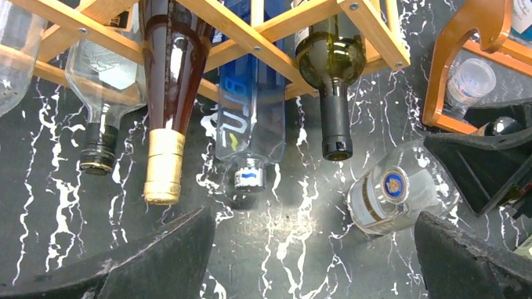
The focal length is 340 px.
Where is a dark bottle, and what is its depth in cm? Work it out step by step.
Pixel: (509, 124)
Edges: (480, 128), (520, 124)
Apparent span = sqrt((520 - 480)**2 + (128 - 124)**2) = 40 px
Real span ~ 3.2 cm
Distance = focal length * real span / apparent span = 340 * 3.2 / 40 = 27.2 cm
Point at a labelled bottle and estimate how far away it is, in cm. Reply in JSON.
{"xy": [251, 143], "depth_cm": 36.0}
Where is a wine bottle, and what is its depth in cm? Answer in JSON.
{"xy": [329, 42], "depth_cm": 32.9}
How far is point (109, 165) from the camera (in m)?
0.331
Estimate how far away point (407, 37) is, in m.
0.586
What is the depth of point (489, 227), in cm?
51.4
